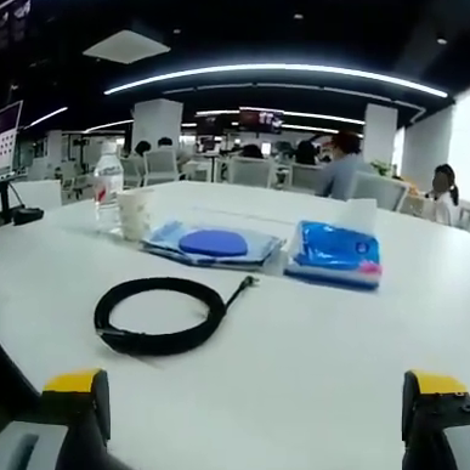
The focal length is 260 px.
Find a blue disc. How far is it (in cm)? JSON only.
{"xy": [213, 243], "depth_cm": 39.6}
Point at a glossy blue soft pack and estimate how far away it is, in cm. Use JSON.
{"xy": [334, 250], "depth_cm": 33.6}
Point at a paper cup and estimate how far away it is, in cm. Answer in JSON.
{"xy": [134, 215], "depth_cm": 40.7}
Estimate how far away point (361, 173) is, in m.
1.301
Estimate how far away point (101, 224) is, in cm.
44.9
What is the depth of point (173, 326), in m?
0.228
